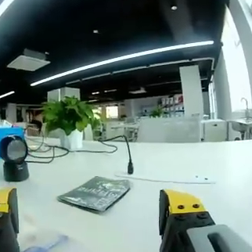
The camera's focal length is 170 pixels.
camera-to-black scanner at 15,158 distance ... 38.6 cm.
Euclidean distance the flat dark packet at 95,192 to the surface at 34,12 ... 288.5 cm.
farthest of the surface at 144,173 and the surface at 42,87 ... The surface at 42,87.
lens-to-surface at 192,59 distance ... 439.3 cm.
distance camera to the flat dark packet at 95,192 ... 36.4 cm.
